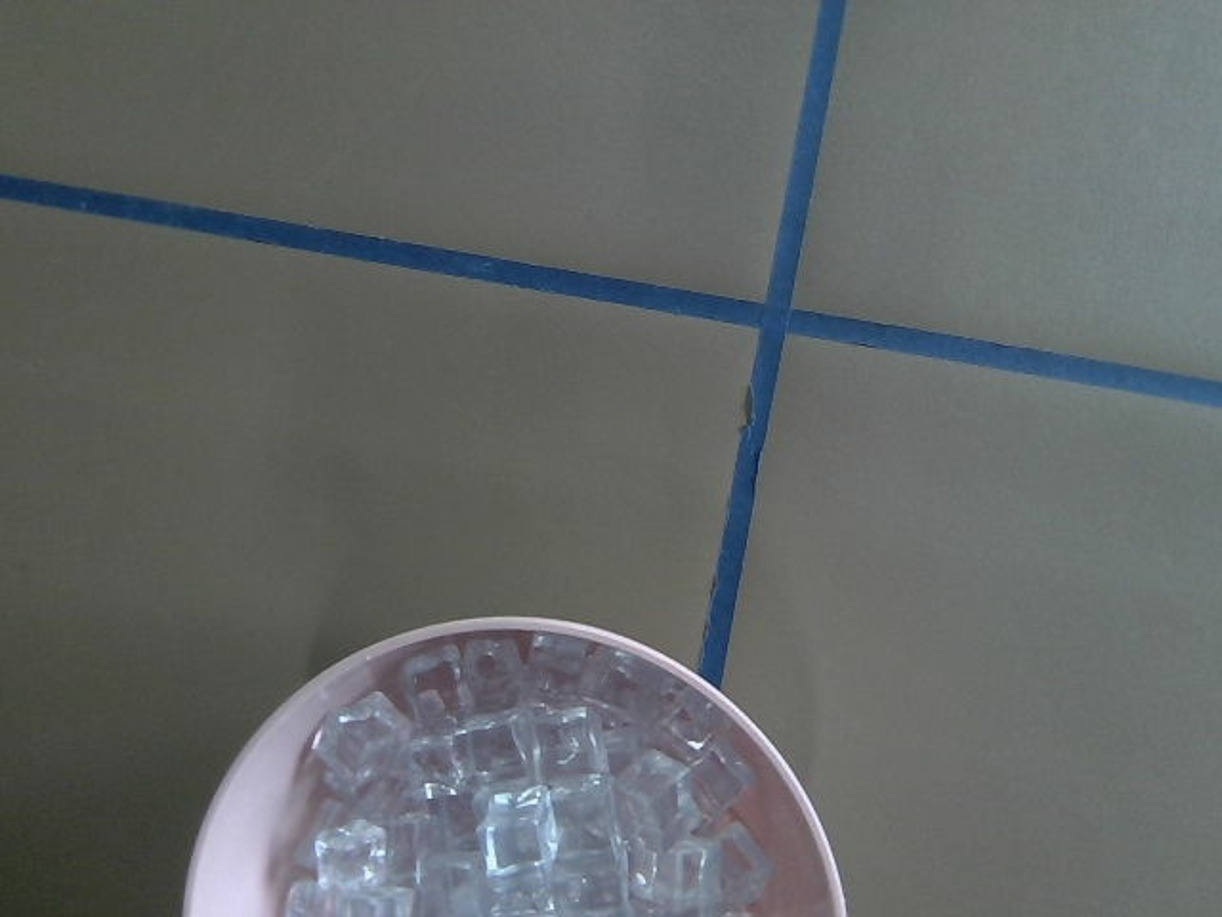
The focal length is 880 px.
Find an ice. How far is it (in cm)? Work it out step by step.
Location: (350, 851)
Opposite edges: (316, 853), (386, 853)
Size in the image = 386 - 316 = 70 px
True size ~ 2.4 cm
Distance = focal length * true size / size in the image = 880 * 2.4 / 70 = 30.2 cm
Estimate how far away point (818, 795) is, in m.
0.359
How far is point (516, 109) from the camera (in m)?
0.361
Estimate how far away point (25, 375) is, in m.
0.371
